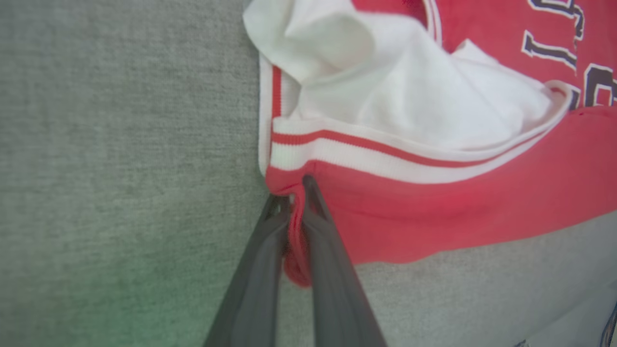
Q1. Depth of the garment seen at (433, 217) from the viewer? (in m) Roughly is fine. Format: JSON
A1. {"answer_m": 0.12}

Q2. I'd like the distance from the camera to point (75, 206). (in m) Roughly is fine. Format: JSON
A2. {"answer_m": 0.07}

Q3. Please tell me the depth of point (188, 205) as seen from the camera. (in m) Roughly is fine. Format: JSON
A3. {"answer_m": 0.08}

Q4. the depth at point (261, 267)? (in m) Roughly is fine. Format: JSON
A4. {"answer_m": 0.06}

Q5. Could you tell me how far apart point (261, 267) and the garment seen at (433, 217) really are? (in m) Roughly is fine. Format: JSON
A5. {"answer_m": 0.09}

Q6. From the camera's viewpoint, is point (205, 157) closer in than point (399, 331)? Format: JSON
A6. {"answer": true}

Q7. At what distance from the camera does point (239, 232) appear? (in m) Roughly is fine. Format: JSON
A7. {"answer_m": 0.09}

